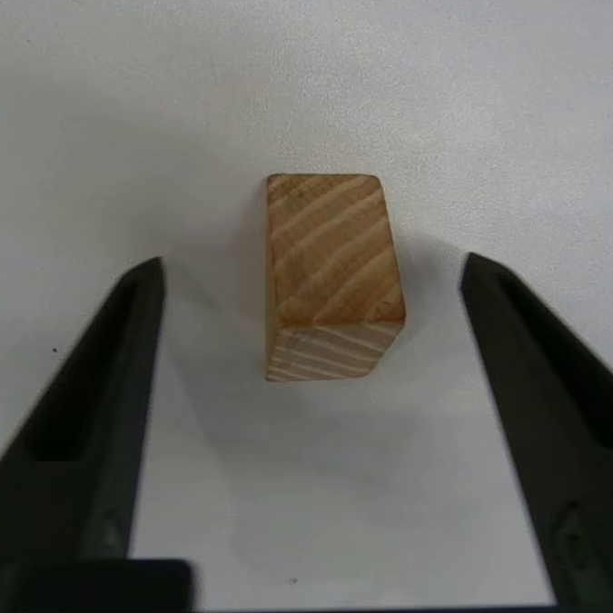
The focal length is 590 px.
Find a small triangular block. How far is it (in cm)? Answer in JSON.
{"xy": [331, 277], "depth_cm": 11.7}
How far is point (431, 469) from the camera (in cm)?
15.6
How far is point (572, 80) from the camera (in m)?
0.126
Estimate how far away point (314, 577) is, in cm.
16.4
